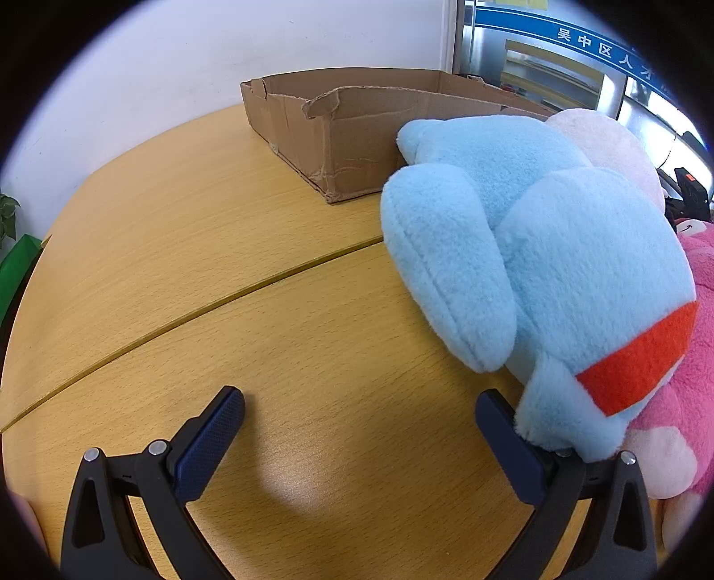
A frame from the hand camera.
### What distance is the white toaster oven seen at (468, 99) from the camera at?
I don't see any white toaster oven in this image.

